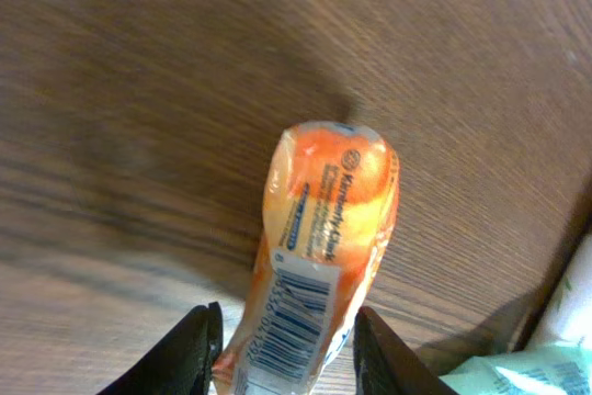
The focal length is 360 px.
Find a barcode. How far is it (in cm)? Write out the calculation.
Pixel: (292, 323)
Opposite edges: (262, 318), (320, 335)
Apparent span = √((320 − 262)² + (335 − 318)²) = 60 px
Real span ≈ 1.6 cm
Depth = focal length × real span / apparent span = 360 × 1.6 / 60 = 9.6 cm
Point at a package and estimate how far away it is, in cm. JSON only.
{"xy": [330, 193], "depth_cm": 8.5}
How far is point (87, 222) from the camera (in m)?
0.10
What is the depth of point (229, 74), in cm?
10.2
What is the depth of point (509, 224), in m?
0.19
